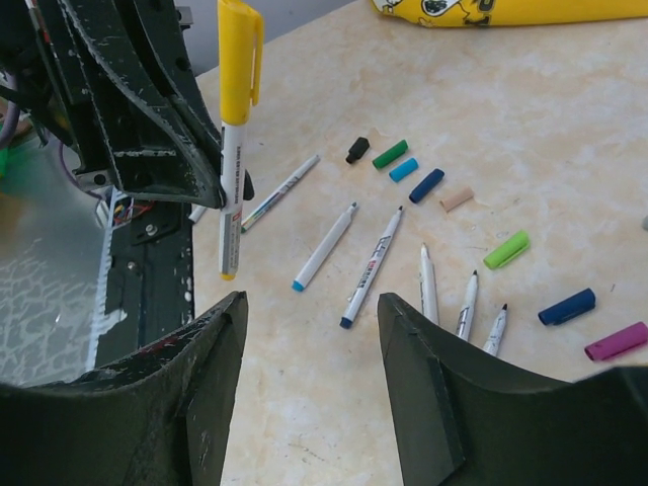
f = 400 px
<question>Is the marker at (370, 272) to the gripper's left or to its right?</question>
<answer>My answer: right.</answer>
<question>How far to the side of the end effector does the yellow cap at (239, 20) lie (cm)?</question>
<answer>Just about 2.3 cm to the left.</answer>
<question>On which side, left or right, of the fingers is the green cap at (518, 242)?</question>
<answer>Easy: right.</answer>
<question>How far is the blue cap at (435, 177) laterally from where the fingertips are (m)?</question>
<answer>Roughly 0.116 m to the right.</answer>
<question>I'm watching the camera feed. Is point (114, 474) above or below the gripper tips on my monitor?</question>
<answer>Point (114, 474) appears below the gripper tips in the picture.</answer>
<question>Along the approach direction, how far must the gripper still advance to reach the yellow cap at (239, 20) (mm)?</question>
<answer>56 mm along the approach axis.</answer>
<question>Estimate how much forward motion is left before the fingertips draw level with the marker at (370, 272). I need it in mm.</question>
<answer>Around 136 mm to go.</answer>
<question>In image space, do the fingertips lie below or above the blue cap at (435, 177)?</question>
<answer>In the image, the fingertips are below the blue cap at (435, 177).</answer>
